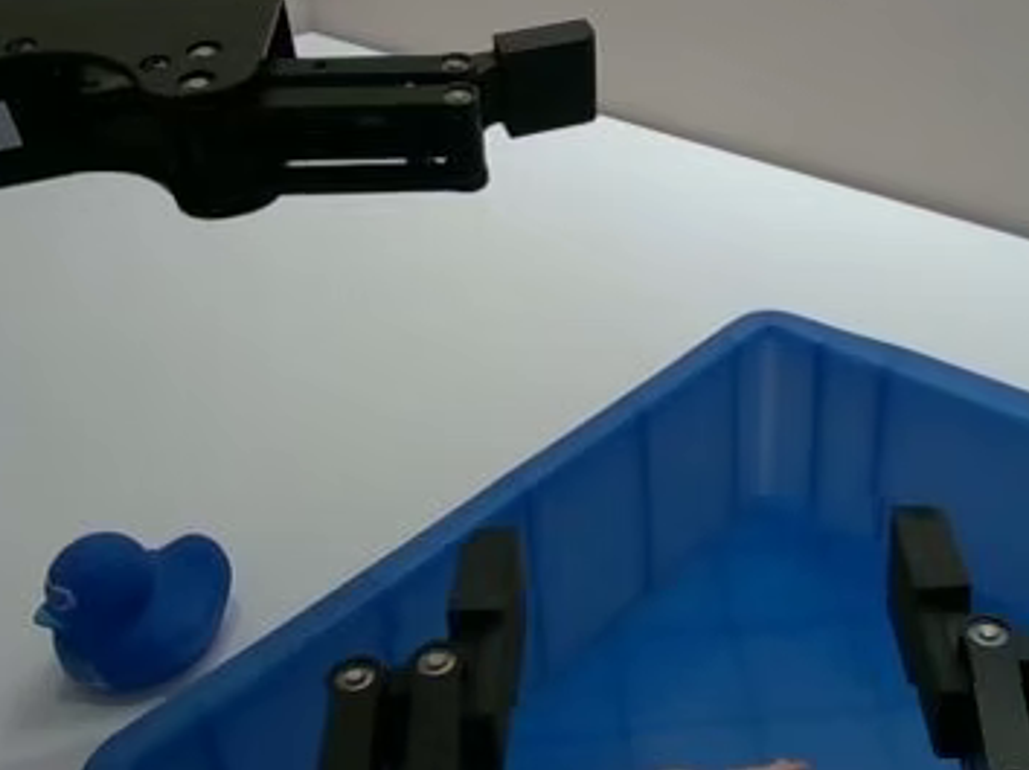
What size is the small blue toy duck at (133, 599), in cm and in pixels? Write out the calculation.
True size ~ 4.7 cm
Opposite edges: (130, 696), (135, 539)
Apparent size = sqrt((135 - 130)**2 + (696 - 539)**2) = 157 px
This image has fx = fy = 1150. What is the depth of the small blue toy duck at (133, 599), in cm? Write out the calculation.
Distance = focal length * true size / apparent size = 1150 * 4.7 / 157 = 34.4 cm
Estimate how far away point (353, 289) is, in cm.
56.6
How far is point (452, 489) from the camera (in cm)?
43.6
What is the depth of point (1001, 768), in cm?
13.1
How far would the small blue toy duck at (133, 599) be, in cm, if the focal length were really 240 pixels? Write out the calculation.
Distance = focal length * true size / apparent size = 240 * 4.7 / 157 = 7.2 cm
